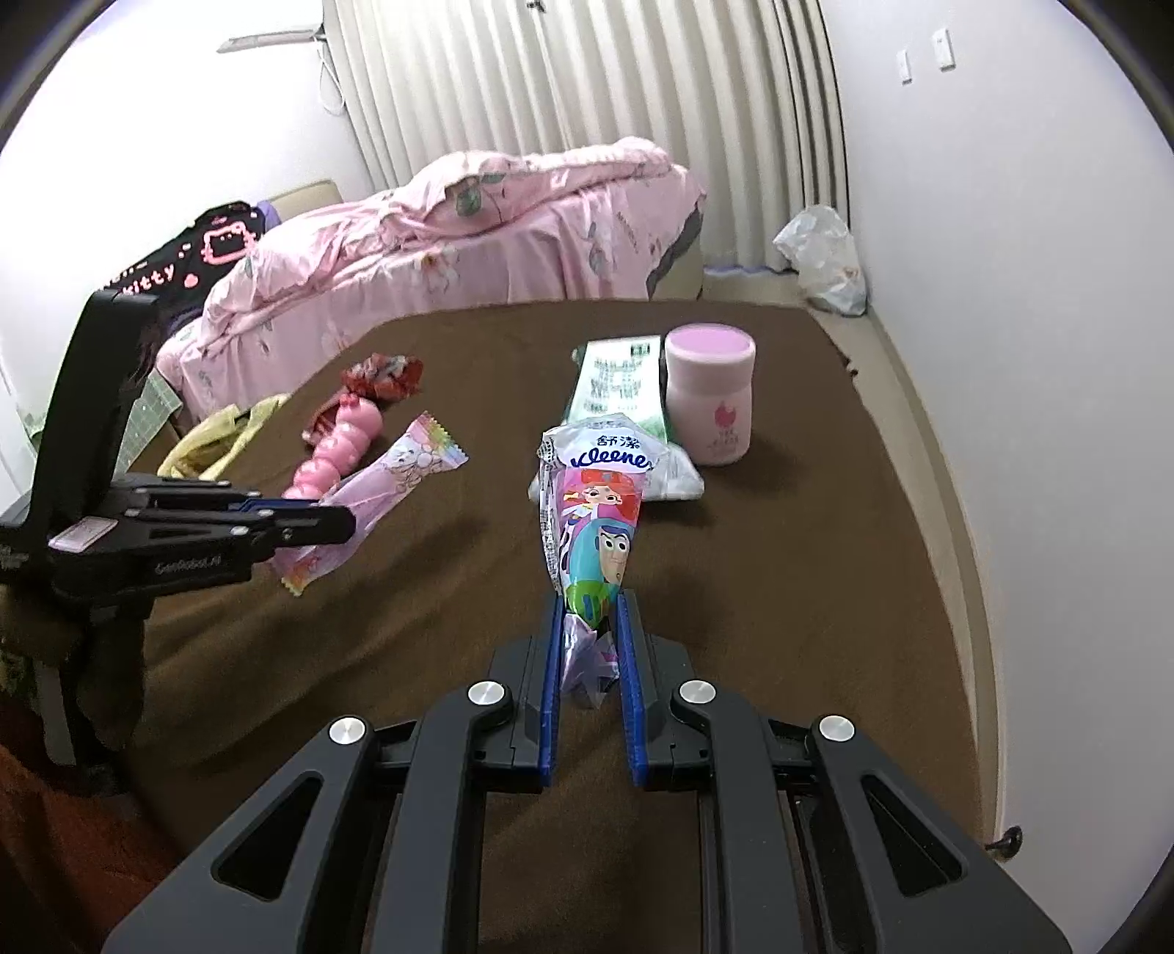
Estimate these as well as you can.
Width of the pink jar near 710,395 please. Answer in a sentence.
Width-wise, the pink jar near 710,395 comes in at 4.7 cm.
How much is the distance from the Kleenex tissue packet near 597,508 to the pink bed near 478,244? Answer in a sentence.
The distance separating the Kleenex tissue packet near 597,508 and the pink bed near 478,244 is roughly 56.7 cm.
For the Kleenex tissue packet near 597,508 and the pink jar near 710,395, whose distance to the camera is larger? Answer in a sentence.
Between the Kleenex tissue packet near 597,508 and the pink jar near 710,395, the more distant from the lens is the pink jar.
Report the depth value at the pink bed near 478,244. Answer in a sentence.
Seen from the camera, the pink bed near 478,244 lies at a depth of 55.0 cm.
